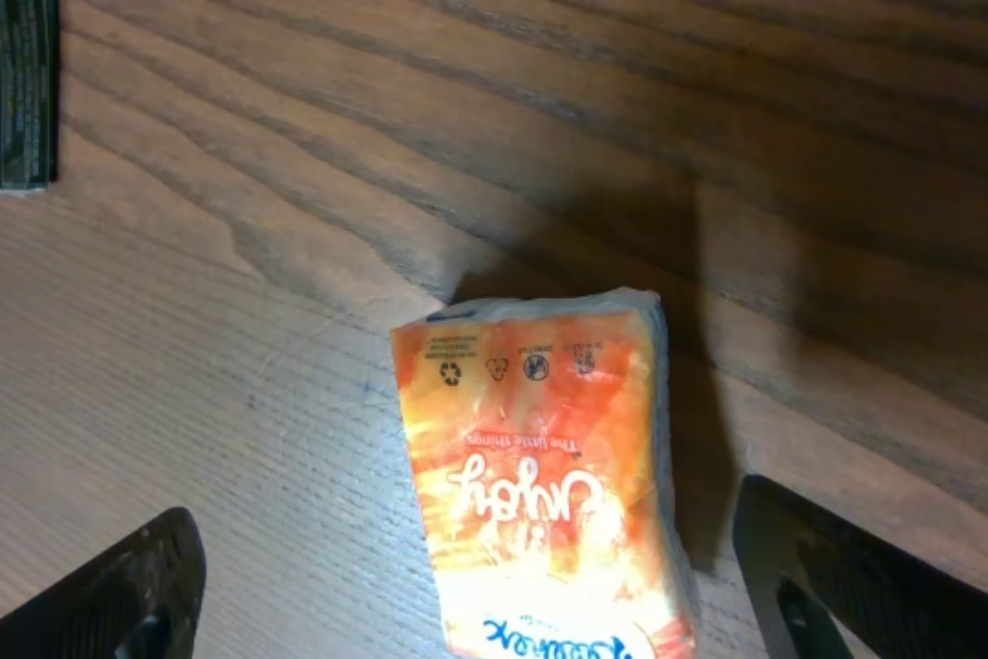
Q1. How far to go forward till I'm level with the orange packet (cm)?
A1. 1.8

Q2. What planar nudge makes the fingers point straight at the orange packet (cm)? Positive means left and down.
A2. -1.4, -2.1

